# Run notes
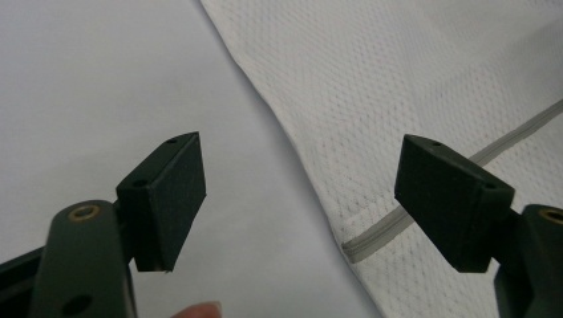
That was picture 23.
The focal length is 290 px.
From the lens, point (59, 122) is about 15.6 cm away.
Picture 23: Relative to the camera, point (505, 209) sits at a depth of 7.4 cm.
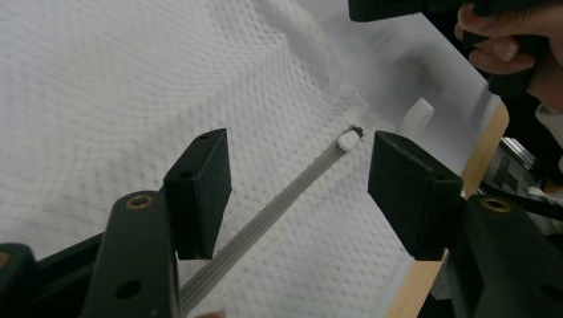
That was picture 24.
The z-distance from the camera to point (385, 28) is 28.1 cm.
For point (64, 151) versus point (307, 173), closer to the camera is point (64, 151).
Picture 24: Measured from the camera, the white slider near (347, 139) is 19.4 cm away.
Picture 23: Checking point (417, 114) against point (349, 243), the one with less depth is point (349, 243).
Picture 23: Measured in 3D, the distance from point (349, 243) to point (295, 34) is 16.3 cm.
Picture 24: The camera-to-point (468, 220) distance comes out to 7.2 cm.
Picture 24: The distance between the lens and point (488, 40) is 19.6 cm.
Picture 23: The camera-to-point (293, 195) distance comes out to 17.4 cm.
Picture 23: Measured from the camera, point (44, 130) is 15.2 cm away.
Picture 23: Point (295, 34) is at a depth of 22.9 cm.
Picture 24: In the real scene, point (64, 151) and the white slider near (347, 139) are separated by 16.0 cm, point to point.
